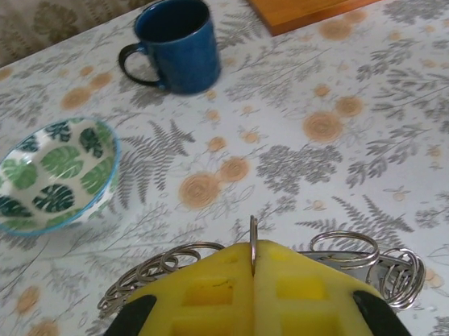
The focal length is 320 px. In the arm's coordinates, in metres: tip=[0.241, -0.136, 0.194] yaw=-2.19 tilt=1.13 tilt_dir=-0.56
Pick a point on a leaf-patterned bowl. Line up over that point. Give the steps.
Leaf-patterned bowl: at (56, 179)
Where the gripper would land: below the picture
Gap right in the picture: about -0.229 m
Gap up in the picture: about 0.147 m
Picture right, in the arm's axes = (cos(yaw), sin(yaw)) = (cos(-2.19), sin(-2.19)) = (-0.580, -0.814)
Picture up, in the arm's axes = (-sin(yaw), cos(yaw)) = (0.814, -0.580)
Move = gap right * picture right + gap up * picture up = -0.229 * (-0.580, -0.814) + 0.147 * (0.814, -0.580) = (0.252, 0.101) m
New position = tip + move = (0.241, -0.136) + (0.252, 0.101) = (0.493, -0.035) m
Distance to move = sqrt(0.252^2 + 0.101^2) = 0.271 m
Lined up before the move (within 0.02 m)? 0.271 >= 0.02, so no
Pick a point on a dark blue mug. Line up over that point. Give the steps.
Dark blue mug: at (184, 51)
Where the gripper would land: below the picture
Gap right in the picture: about -0.083 m
Gap up in the picture: about 0.254 m
Picture right, in the arm's axes = (cos(yaw), sin(yaw)) = (cos(-2.19), sin(-2.19)) = (-0.580, -0.814)
Picture up, in the arm's axes = (-sin(yaw), cos(yaw)) = (0.814, -0.580)
Move = gap right * picture right + gap up * picture up = -0.083 * (-0.580, -0.814) + 0.254 * (0.814, -0.580) = (0.255, -0.080) m
New position = tip + move = (0.241, -0.136) + (0.255, -0.080) = (0.496, -0.216) m
Distance to move = sqrt(0.255^2 + (-0.080)^2) = 0.267 m
Lined up before the move (within 0.02 m)? 0.267 >= 0.02, so no
